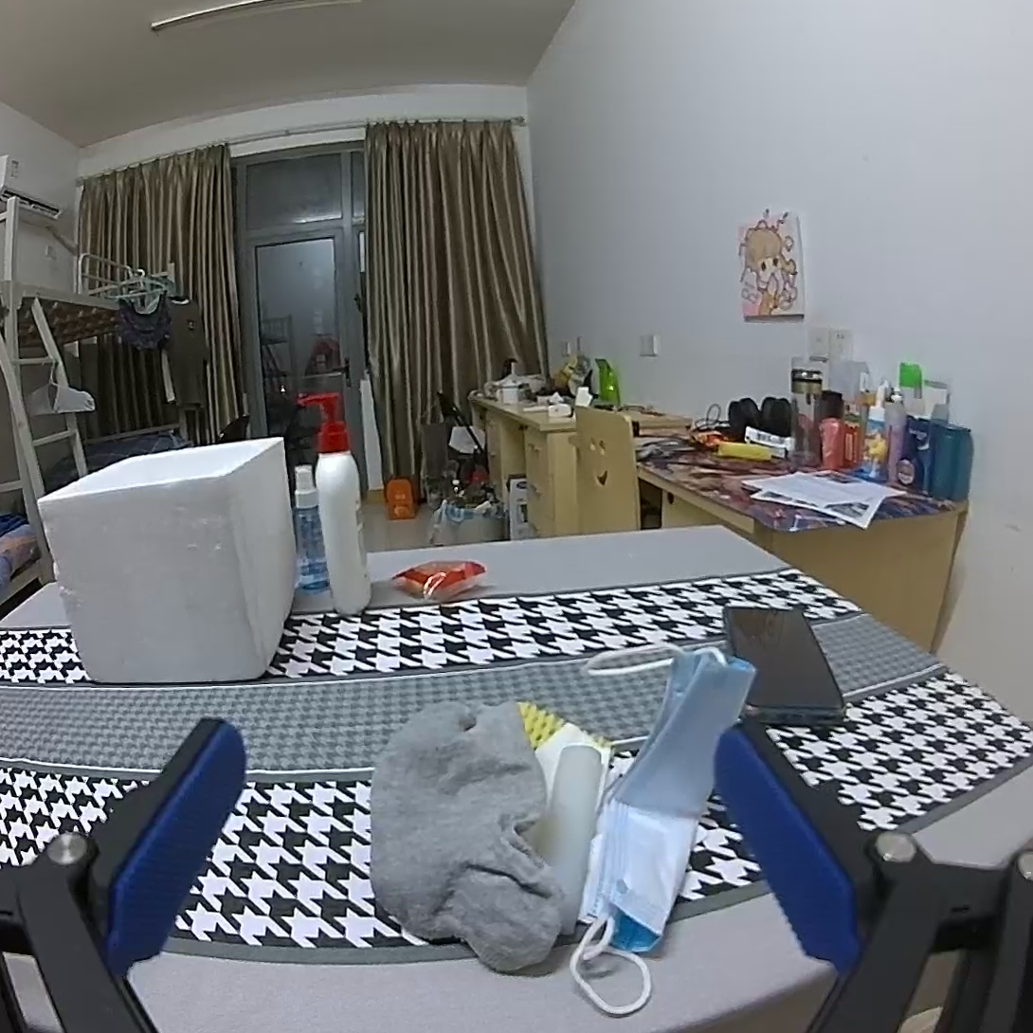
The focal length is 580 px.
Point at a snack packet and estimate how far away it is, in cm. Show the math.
Position in the image: (441, 577)
Endpoints: (397, 587), (484, 569)
Span in pixels = sqrt((484 - 397)^2 + (587 - 569)^2) = 89 px
Physical span: about 8.8 cm
Distance from the camera = focal length * physical span / span in pixels = 580 * 8.8 / 89 = 57.3 cm
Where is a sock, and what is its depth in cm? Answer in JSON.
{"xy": [460, 824], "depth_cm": 22.7}
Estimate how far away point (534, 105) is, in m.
3.161
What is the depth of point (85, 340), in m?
3.291
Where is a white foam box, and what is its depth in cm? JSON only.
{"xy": [175, 568], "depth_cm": 37.9}
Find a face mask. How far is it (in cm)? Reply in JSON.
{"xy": [659, 805], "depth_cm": 25.5}
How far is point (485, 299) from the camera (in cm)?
370.3
